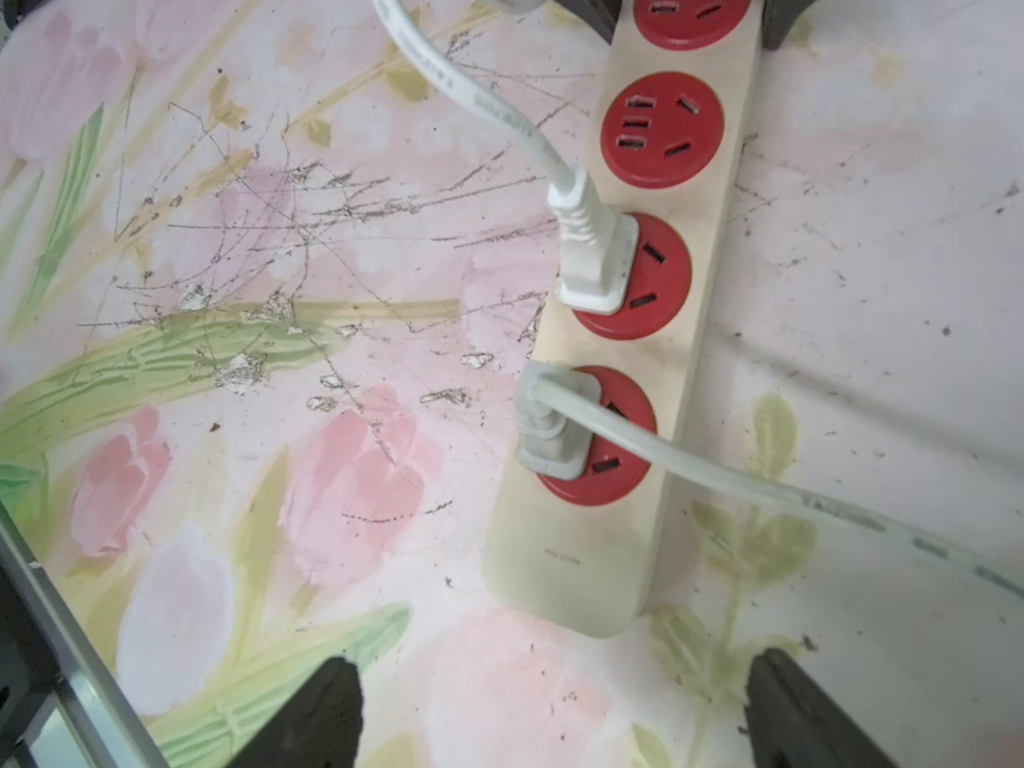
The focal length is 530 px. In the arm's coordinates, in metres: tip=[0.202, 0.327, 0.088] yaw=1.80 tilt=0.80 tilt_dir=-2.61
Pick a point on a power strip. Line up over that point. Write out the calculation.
Power strip: at (650, 301)
Spot straight below the gripper: (607, 639)
Offset right in the image ≈ 0.017 m
Offset up in the image ≈ 0.089 m
Image right, in the arm's axes = (cos(yaw), sin(yaw)) = (cos(1.80), sin(1.80)) = (-0.227, 0.974)
Image up, in the arm's axes = (-sin(yaw), cos(yaw)) = (-0.974, -0.227)
Move = offset right * image right + offset up * image up = 0.017 * (-0.227, 0.974) + 0.089 * (-0.974, -0.227) = (-0.091, -0.004) m
Goal = tip + move = (0.202, 0.327) + (-0.091, -0.004) = (0.111, 0.323) m
Length of the move = sqrt((-0.091)^2 + (-0.004)^2) = 0.091 m
Already lined up (within 0.02 m)? 0.091 >= 0.02, so no
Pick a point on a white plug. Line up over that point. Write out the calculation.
White plug: at (588, 261)
Spot straight below the gripper: (607, 639)
Offset right in the image ≈ 0.003 m
Offset up in the image ≈ 0.092 m
Image right, in the arm's axes = (cos(yaw), sin(yaw)) = (cos(1.80), sin(1.80)) = (-0.227, 0.974)
Image up, in the arm's axes = (-sin(yaw), cos(yaw)) = (-0.974, -0.227)
Move = offset right * image right + offset up * image up = 0.003 * (-0.227, 0.974) + 0.092 * (-0.974, -0.227) = (-0.090, -0.018) m
Goal = tip + move = (0.202, 0.327) + (-0.090, -0.018) = (0.112, 0.309) m
Length of the move = sqrt((-0.090)^2 + (-0.018)^2) = 0.092 m
Already lined up (within 0.02 m)? 0.092 >= 0.02, so no
